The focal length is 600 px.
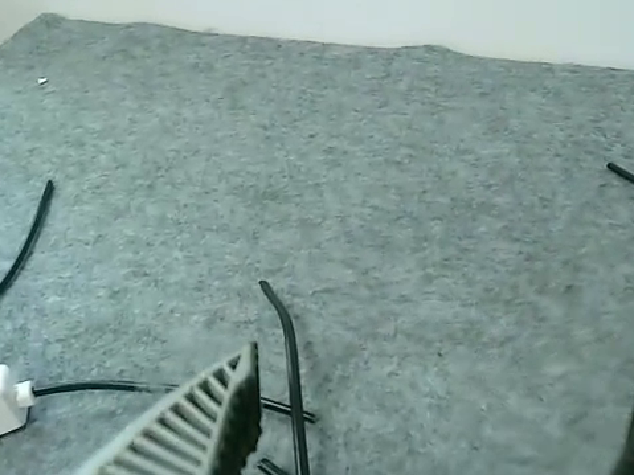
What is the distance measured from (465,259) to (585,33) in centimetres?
23.2

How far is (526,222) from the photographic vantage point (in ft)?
1.096

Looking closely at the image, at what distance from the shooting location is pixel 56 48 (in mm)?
532

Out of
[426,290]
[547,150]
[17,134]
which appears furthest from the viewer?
[17,134]

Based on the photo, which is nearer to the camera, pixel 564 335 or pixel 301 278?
pixel 564 335

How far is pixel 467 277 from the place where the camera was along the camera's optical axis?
0.311 meters

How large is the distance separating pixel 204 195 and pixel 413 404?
0.190m

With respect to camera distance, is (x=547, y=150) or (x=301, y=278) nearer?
(x=301, y=278)

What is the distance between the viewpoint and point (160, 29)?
538mm

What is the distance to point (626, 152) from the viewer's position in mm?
367

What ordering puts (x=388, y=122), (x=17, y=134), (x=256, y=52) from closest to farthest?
(x=388, y=122)
(x=17, y=134)
(x=256, y=52)

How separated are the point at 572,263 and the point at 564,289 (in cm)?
1.8

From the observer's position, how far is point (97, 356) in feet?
0.981

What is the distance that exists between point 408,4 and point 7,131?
31.7cm

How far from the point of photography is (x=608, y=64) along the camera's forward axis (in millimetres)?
446

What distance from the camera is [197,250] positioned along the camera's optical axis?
13.53 inches

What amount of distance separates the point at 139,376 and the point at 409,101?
26.1 centimetres

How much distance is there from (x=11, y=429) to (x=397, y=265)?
0.200 m

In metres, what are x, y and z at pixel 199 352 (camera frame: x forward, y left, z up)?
(0.295, 0.058, -0.057)

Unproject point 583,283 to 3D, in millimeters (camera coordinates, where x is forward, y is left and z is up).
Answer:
(301, -134, -23)

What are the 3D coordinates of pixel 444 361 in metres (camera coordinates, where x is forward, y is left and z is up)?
(0.277, -0.059, -0.058)

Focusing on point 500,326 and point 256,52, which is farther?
point 256,52

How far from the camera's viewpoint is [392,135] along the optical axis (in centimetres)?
40.1
